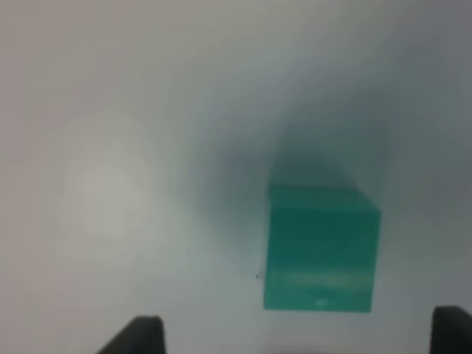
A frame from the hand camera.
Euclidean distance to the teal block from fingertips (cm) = 7.6
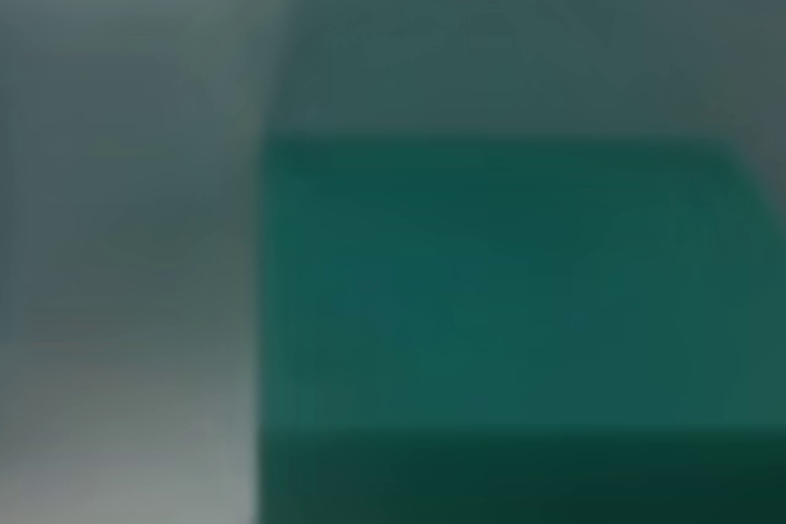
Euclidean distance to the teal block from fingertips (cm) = 2.9
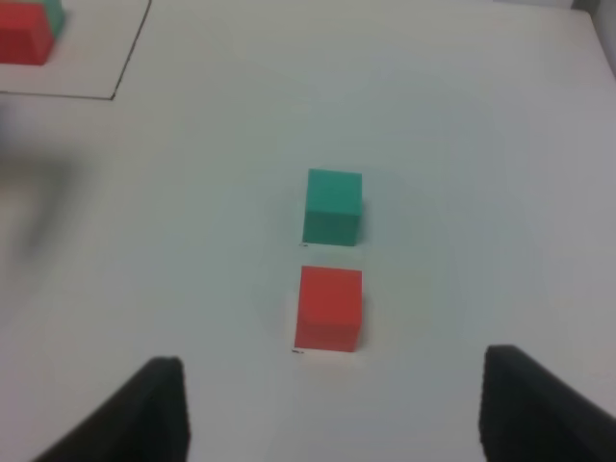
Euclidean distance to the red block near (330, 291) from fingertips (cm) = 25.3
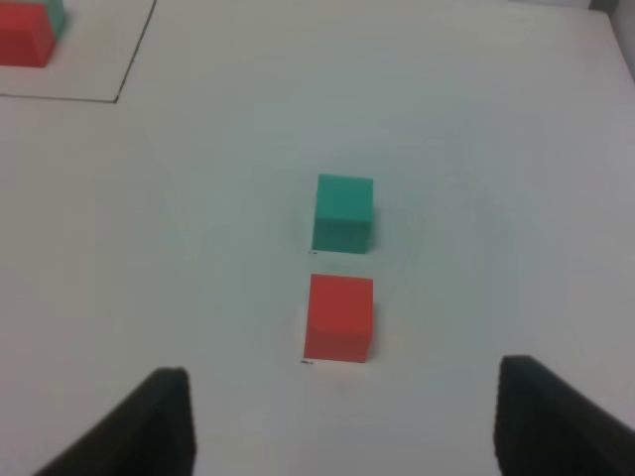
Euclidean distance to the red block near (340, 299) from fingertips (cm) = 25.3
